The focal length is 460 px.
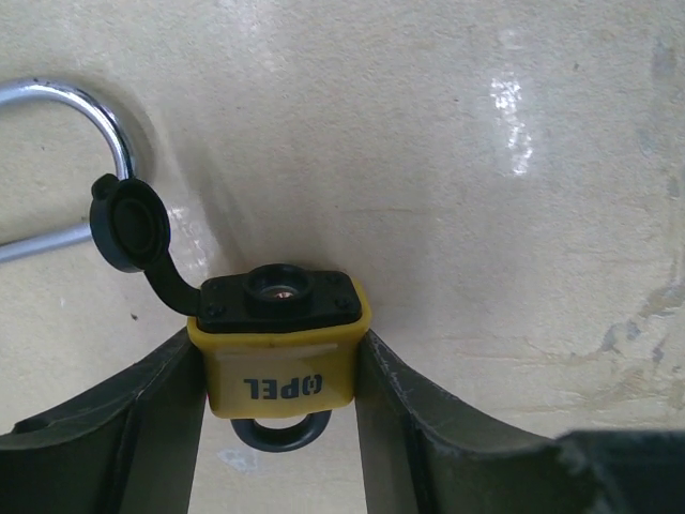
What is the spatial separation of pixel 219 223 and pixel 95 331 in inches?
2.45

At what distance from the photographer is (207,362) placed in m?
0.12

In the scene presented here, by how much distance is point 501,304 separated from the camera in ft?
0.51

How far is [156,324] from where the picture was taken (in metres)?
0.15

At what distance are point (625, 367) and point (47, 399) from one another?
0.695 feet

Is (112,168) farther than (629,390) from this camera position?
No

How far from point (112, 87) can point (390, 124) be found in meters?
0.08

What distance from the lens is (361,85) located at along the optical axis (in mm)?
124

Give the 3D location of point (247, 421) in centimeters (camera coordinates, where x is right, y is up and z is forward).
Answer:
(-2.9, -5.0, 13.7)

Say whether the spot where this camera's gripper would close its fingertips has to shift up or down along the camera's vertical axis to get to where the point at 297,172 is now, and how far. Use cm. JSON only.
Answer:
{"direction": "up", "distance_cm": 5.0}

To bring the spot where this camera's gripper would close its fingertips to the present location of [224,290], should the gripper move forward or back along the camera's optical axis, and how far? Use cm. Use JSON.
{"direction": "back", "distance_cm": 2.3}

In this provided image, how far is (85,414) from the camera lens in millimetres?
73

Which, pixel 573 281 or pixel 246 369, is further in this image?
pixel 573 281

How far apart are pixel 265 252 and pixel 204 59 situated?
0.189ft

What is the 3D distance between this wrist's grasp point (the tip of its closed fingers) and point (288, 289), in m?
0.03

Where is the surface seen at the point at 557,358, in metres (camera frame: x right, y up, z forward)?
(0.074, -0.035, 0.164)

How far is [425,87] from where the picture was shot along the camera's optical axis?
0.410 feet

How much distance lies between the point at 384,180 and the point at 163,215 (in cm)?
6.3

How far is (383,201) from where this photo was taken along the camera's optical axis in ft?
0.45

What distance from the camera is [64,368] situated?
160 mm

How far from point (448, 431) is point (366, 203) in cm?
7.9

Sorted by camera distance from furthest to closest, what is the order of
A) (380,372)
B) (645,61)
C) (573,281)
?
(573,281)
(645,61)
(380,372)

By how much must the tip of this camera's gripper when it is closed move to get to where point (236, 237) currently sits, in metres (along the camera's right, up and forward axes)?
(-0.013, 0.032, -0.006)

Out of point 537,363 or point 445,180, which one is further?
point 537,363

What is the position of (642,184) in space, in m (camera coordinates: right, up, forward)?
(0.086, 0.021, 0.139)

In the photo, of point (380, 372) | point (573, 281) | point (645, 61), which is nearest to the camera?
point (380, 372)

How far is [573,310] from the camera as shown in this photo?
6.15 inches
